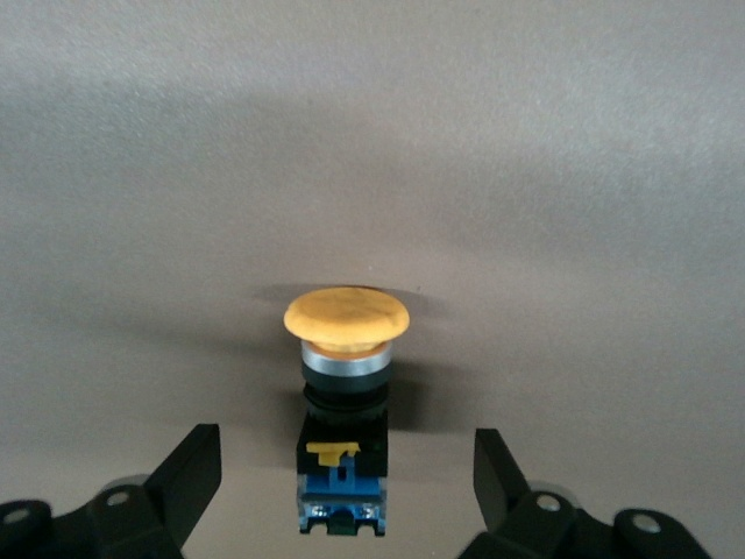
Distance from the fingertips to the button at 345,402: 35 mm.
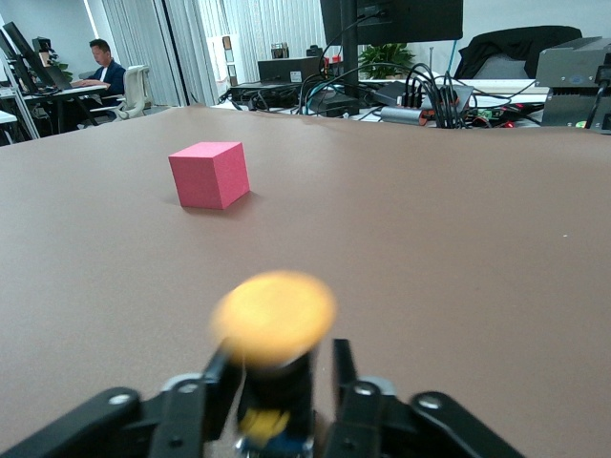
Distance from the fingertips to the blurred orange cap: 55 mm.
